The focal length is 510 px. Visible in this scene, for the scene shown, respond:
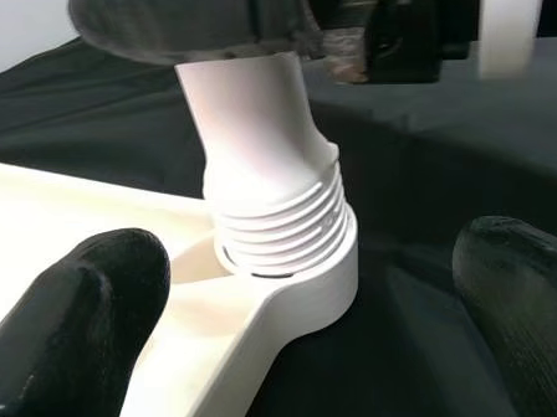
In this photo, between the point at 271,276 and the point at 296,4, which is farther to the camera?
the point at 271,276

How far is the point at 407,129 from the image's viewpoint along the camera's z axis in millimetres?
280

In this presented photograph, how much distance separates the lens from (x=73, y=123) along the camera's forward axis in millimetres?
358

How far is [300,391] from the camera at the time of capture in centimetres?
17.4

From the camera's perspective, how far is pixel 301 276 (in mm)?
173

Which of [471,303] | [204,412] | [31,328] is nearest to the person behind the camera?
[31,328]

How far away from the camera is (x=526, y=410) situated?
0.253 ft

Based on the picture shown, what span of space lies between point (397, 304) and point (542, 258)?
121 mm

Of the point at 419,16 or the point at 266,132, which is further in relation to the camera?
the point at 266,132

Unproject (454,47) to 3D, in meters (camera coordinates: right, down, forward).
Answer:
(0.038, -0.035, 0.111)

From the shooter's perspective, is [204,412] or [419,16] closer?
[419,16]

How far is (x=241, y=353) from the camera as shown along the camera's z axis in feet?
0.52

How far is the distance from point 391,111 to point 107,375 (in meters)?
0.26

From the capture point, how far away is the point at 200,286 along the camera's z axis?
18.4 cm

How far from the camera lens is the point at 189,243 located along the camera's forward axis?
203 mm

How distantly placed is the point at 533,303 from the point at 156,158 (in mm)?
246

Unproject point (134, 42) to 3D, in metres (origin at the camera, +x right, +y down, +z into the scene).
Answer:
(-0.032, -0.037, 0.112)

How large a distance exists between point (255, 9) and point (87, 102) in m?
0.32

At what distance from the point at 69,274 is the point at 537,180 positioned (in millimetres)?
221

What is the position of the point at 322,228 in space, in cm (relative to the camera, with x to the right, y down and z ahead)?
(1.5, 0.7, 17.4)

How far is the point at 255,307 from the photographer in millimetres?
167

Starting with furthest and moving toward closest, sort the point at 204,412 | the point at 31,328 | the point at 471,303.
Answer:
the point at 204,412 > the point at 471,303 > the point at 31,328

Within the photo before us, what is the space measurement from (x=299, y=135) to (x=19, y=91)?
35.5cm
